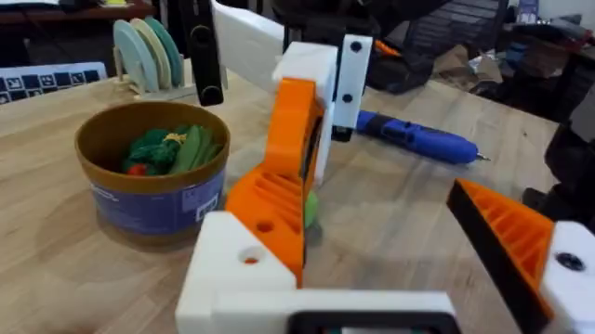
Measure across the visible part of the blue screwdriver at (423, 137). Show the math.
Real span: about 4.4 cm
Edges: (419, 153), (426, 127)
Span in pixels = sqrt((426 - 419)^2 + (153 - 127)^2) = 27 px
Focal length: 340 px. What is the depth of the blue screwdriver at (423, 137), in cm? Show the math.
Depth = focal length * real span / span in pixels = 340 * 4.4 / 27 = 55.4 cm
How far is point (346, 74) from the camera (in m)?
0.239
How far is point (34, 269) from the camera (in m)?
0.301
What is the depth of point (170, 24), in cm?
258.3
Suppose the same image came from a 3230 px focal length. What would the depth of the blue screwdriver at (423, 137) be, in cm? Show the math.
Depth = focal length * real span / span in pixels = 3230 * 4.4 / 27 = 526.4 cm
